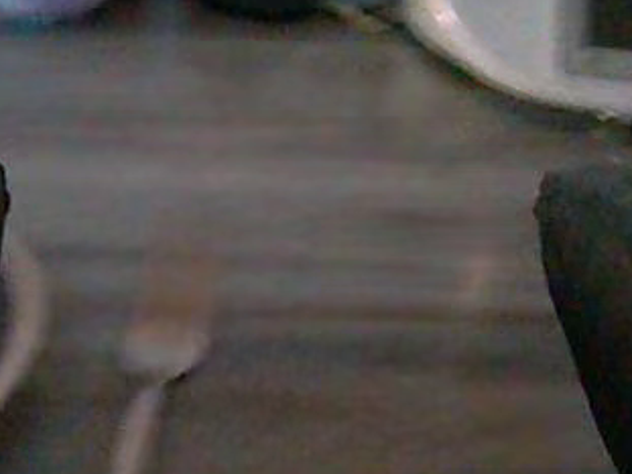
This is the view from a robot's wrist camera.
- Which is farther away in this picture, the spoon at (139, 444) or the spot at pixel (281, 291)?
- It would be the spot at pixel (281, 291).
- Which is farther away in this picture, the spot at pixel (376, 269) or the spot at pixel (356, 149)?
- It would be the spot at pixel (356, 149).
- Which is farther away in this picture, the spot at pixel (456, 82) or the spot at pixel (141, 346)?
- It would be the spot at pixel (456, 82).
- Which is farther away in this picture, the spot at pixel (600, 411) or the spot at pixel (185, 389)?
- It would be the spot at pixel (185, 389).
